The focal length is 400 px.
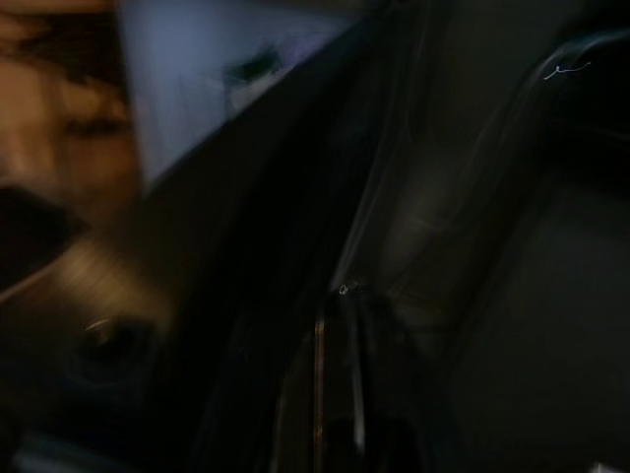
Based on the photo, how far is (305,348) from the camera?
0.078 metres

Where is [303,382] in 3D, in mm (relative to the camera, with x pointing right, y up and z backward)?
(-2, -28, -73)

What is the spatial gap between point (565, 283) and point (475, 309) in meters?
0.116

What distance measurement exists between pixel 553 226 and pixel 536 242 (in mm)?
27

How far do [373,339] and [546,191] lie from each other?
1.337 feet

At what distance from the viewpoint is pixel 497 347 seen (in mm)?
520

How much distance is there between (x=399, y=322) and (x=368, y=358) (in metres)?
0.017

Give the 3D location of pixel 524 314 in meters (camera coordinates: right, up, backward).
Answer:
(0.257, -0.099, -0.479)

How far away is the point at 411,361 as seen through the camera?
0.256 feet

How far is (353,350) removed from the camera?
7.7 centimetres

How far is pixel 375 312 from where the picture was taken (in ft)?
0.289

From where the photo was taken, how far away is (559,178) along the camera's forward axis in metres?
0.397

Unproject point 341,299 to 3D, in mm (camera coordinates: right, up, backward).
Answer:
(6, -15, -90)

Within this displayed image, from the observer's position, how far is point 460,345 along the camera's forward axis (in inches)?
21.91

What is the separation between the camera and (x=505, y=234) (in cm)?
45.3

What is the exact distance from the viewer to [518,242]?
44.7cm
